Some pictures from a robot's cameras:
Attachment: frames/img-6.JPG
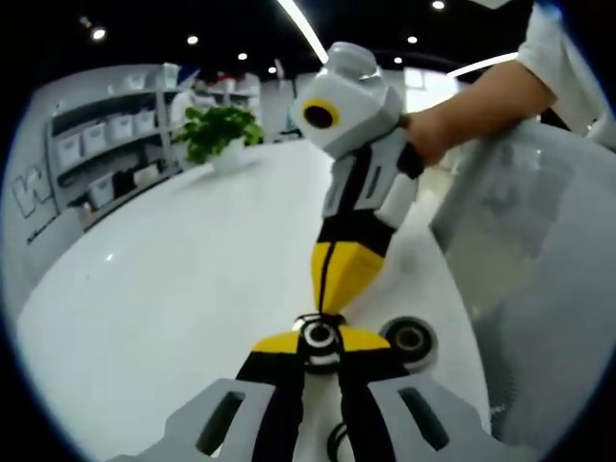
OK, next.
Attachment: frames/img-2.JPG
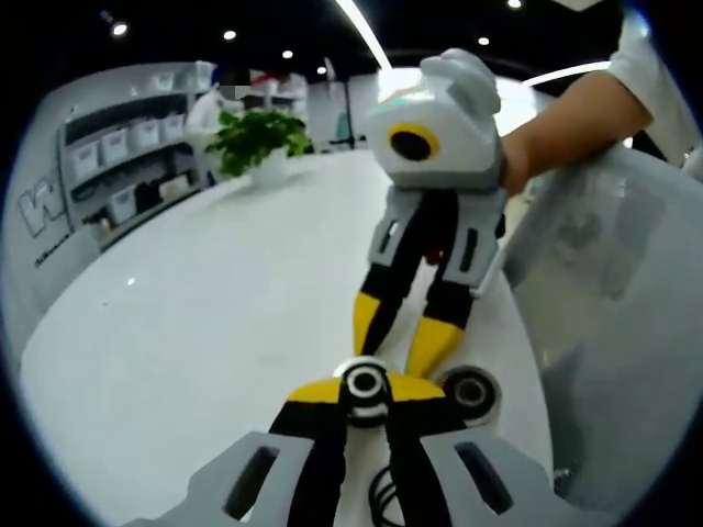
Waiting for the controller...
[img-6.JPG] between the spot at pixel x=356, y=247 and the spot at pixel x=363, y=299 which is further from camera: spot at pixel x=363, y=299
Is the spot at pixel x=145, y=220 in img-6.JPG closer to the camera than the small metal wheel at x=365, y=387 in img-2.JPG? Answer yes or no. no
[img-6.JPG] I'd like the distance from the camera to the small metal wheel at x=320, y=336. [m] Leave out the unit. 0.121
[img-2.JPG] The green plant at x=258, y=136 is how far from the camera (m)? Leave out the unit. 0.587
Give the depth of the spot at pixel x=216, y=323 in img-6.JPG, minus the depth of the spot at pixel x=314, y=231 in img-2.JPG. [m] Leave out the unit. -0.200
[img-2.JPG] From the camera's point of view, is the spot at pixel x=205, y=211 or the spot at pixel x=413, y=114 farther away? spot at pixel x=205, y=211
